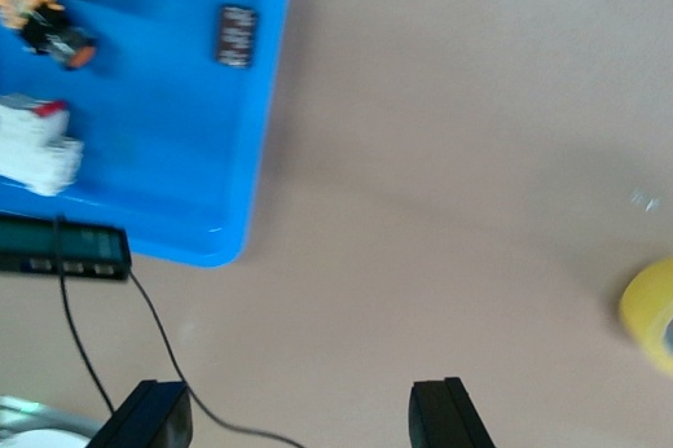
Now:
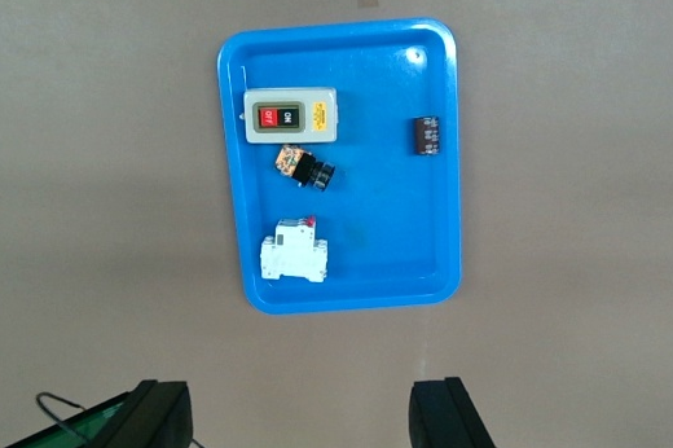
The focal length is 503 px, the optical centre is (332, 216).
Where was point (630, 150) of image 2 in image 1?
[522, 150]
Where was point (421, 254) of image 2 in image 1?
[207, 198]
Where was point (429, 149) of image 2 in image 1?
[229, 58]
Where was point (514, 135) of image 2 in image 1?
[370, 76]
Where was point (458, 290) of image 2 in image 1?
[249, 257]
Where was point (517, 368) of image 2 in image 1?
[302, 363]
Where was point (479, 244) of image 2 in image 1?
[287, 208]
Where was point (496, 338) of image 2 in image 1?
[284, 325]
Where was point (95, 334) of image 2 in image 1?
out of view
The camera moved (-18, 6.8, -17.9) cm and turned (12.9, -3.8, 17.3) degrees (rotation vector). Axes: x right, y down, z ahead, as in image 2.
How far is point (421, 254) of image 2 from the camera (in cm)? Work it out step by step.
Match in image 1: (207, 198)
Lens distortion: small
With the camera's turn undone = (207, 198) rotated by (-12.9, 3.8, -17.3) degrees = (256, 344)
Disparity in x = 256 - 421 = -165 px
Pixels from centre = 256 - 332 = -76 px
Depth = (focal length * move right - pixels from centre * move ahead) / disparity = (503 * (-18) - (-76) * (-17.9)) / (-165) = (-9054 - 1360.4) / (-165) = -10414.4 / (-165) = 63.1 cm
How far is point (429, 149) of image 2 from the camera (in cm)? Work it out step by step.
Match in image 1: (229, 58)
Lens distortion: small
With the camera's turn undone = (229, 58) rotated by (-12.9, 3.8, -17.3) degrees = (243, 206)
Disparity in x = 243 - 429 = -186 px
Pixels from centre = 243 - 332 = -89 px
Depth = (focal length * move right - pixels from centre * move ahead) / disparity = (503 * (-18) - (-89) * (-17.9)) / (-186) = (-9054 - 1593.1) / (-186) = -10647.1 / (-186) = 57.2 cm
